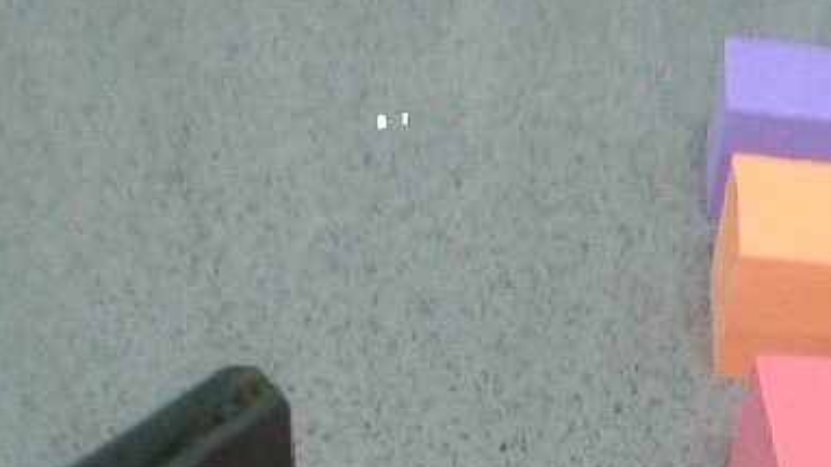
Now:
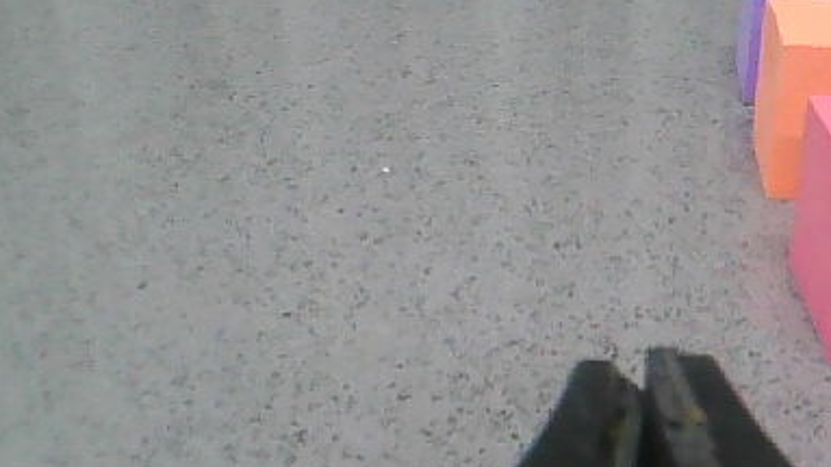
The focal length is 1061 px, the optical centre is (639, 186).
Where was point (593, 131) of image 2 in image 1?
[552, 261]
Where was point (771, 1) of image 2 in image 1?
[736, 164]
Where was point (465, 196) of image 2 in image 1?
[417, 367]
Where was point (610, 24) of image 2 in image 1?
[582, 80]
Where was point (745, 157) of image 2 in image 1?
[699, 308]
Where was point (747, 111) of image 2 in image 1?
[708, 234]
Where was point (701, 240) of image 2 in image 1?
[645, 440]
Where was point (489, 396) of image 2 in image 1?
out of view
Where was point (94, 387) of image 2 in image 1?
out of view
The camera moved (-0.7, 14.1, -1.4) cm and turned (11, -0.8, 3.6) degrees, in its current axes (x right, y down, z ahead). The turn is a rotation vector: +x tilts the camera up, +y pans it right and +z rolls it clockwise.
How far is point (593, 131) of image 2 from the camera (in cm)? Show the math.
In image 1: (552, 261)
Lens distortion: small
Without the rotation = (552, 261) rotated by (-11, 0.8, -3.6) degrees = (576, 476)
Shift in y = 476 - 131 = 345 px
Pixels from centre = 476 - 186 = 290 px
Depth = (focal length · move down - pixels from centre · move ahead) / shift = (1061 · 14.1 - 290 · (-1.4)) / 345 = (14960.1 - (-406)) / 345 = 15366.1 / 345 = 44.5 cm
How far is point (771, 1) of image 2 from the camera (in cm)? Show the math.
In image 1: (736, 164)
Lens distortion: small
Without the rotation = (736, 164) rotated by (-11, 0.8, -3.6) degrees = (757, 363)
Shift in y = 363 - 1 = 362 px
Pixels from centre = 363 - 186 = 177 px
Depth = (focal length · move down - pixels from centre · move ahead) / shift = (1061 · 14.1 - 177 · (-1.4)) / 362 = (14960.1 - (-247.8)) / 362 = 15207.9 / 362 = 42.0 cm
